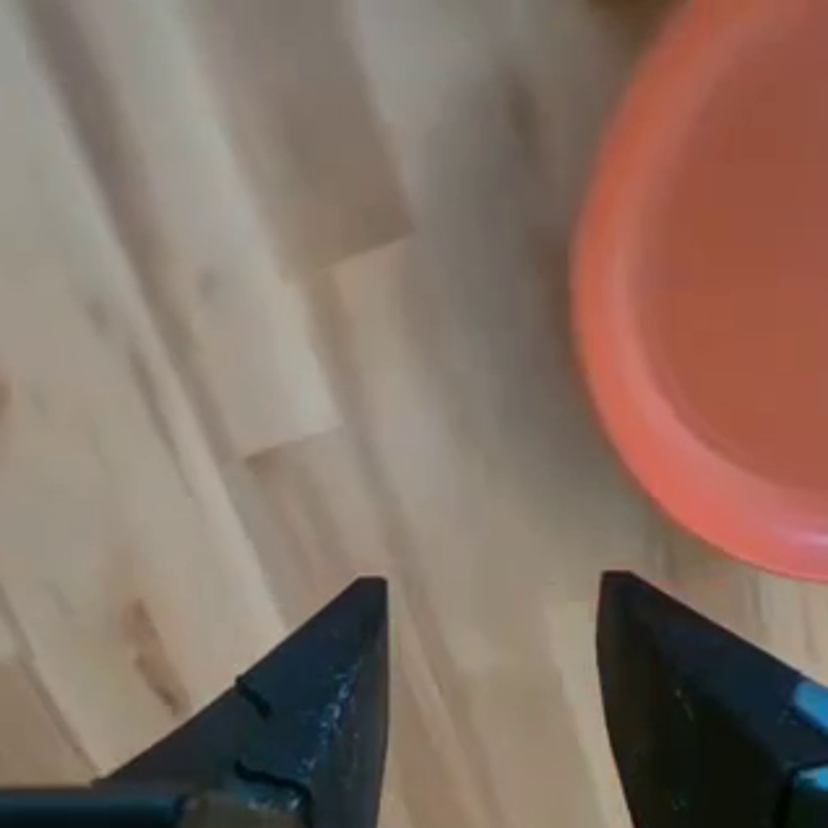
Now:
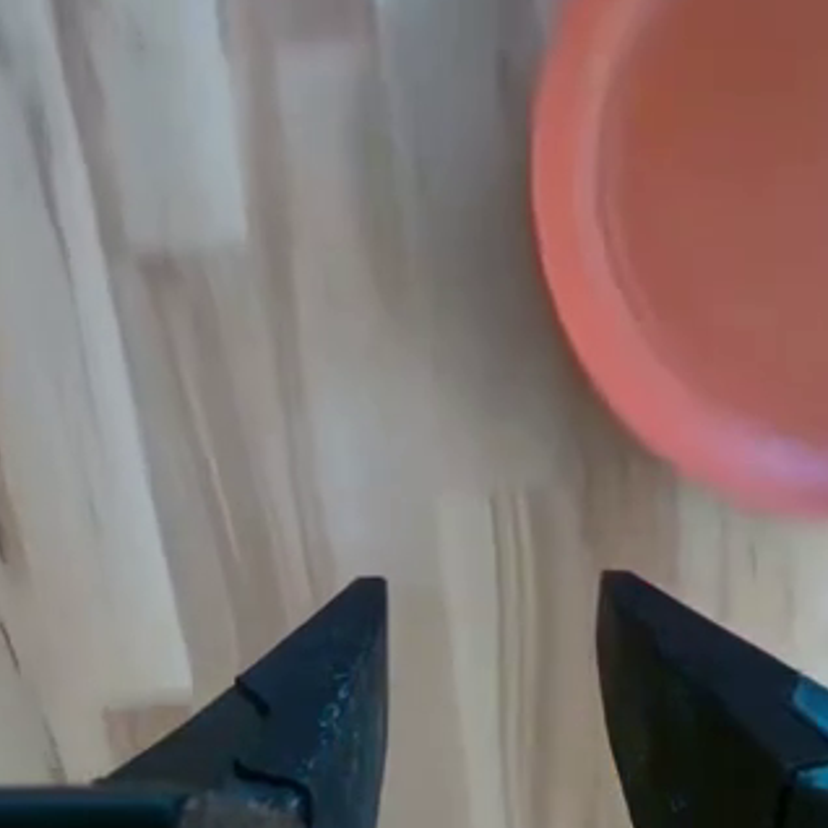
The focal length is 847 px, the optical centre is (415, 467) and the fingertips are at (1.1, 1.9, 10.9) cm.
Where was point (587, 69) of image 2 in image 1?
[615, 220]
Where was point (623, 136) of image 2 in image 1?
[652, 276]
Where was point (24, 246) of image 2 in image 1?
[148, 469]
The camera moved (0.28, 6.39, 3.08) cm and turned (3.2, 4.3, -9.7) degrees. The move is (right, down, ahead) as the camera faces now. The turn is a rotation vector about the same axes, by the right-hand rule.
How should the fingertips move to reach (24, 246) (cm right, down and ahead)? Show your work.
In image 1: (148, 469)
Lens distortion: small
Without the rotation = (148, 469) rotated by (-3.2, -4.3, 9.7) degrees = (76, 465)
Parallax in y = 465 - 246 = 219 px
Pixels from centre = 465 - 467 = -2 px
Depth = (focal length · move down - pixels from centre · move ahead) / parallax = (847 · 6.39 - (-2) · 3.08) / 219 = (5412.33 - (-6.16)) / 219 = 5418.49 / 219 = 24.7 cm
Right of the camera = (x - centre x) · depth / focal length = (24 - 415) · 24.7 / 847 = -11.4 cm
Down from the camera = (y - centre y) · depth / focal length = (246 - 467) · 24.7 / 847 = -6.4 cm
From the fingertips = (right, down, depth) - fingertips = (-11.4, -6.4, 24.7) - (1.1, 1.9, 10.9) = (-12.5, -8.3, 13.8) cm
If I closed now, would that point be between the fingertips? no
